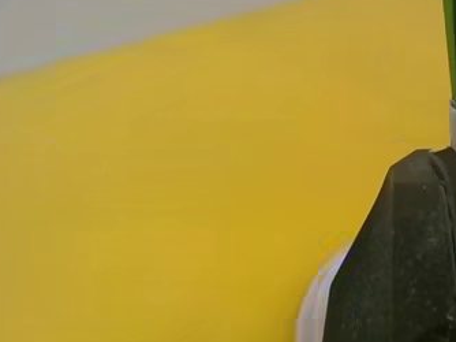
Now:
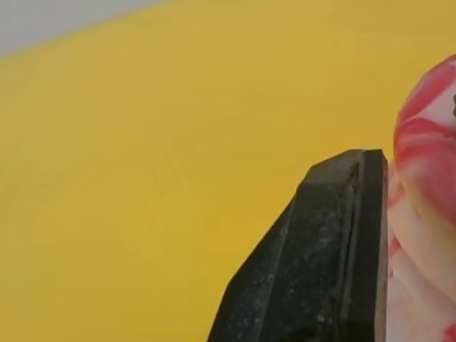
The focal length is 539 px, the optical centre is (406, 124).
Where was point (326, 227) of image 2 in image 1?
on the gripper
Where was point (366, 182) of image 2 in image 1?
on the gripper
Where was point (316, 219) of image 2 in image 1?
on the gripper
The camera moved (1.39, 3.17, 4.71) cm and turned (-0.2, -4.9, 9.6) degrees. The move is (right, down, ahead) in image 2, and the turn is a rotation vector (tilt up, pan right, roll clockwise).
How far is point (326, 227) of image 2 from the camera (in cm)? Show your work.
In image 1: it moves with the camera, so can't triangulate
Depth: about 6.8 cm
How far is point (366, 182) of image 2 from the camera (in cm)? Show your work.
In image 1: it moves with the camera, so can't triangulate
Depth: about 7.9 cm
